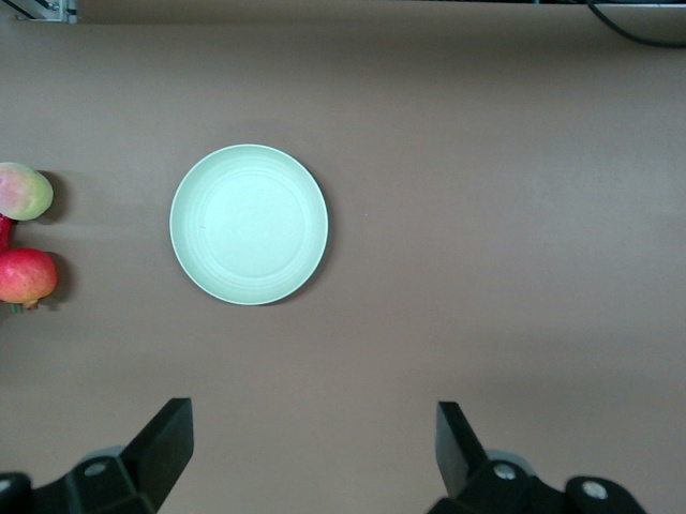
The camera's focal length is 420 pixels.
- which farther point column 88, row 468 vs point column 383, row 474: Point column 383, row 474.
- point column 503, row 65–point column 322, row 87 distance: 10.1 in.
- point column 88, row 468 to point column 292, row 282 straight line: 19.5 in.
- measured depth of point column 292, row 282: 23.5 in.
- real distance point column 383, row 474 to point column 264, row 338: 10.6 in.
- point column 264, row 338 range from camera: 24.3 in.
